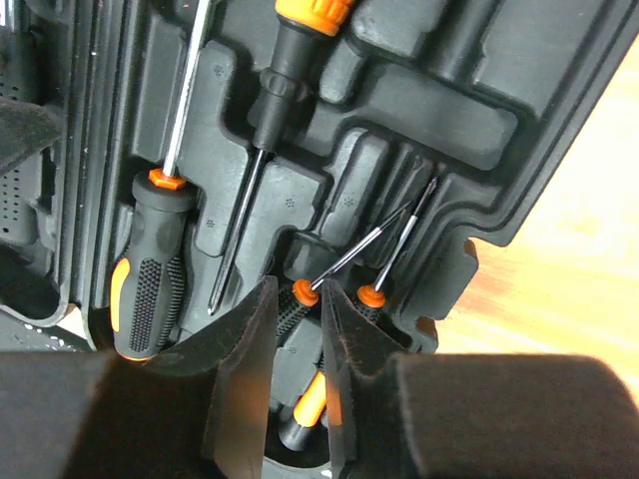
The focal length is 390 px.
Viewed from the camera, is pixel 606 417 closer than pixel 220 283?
Yes

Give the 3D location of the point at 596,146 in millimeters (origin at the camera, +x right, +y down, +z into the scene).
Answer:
(94, -30, 129)

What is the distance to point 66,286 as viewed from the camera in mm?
186

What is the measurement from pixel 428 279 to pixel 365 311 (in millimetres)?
30

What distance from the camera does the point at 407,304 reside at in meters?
0.136

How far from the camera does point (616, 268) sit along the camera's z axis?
0.462 ft

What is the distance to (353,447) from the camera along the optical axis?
0.062 m

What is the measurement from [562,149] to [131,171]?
0.154 m

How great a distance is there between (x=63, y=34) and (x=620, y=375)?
0.273 m

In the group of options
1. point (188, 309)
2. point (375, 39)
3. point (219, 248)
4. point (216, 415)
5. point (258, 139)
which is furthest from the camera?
point (188, 309)

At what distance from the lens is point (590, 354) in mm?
155

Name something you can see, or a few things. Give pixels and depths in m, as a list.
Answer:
- orange-and-black screwdriver (150, 269): 0.168 m
- small screwdriver (369, 239): 0.138 m

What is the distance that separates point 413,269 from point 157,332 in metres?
0.126

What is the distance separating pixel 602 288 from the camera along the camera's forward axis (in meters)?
0.145

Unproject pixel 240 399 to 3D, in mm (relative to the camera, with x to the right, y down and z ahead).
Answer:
(-16, 34, 80)

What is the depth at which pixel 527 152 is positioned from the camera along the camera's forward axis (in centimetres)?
11.3

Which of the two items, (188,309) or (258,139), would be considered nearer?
(258,139)

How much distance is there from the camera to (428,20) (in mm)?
110
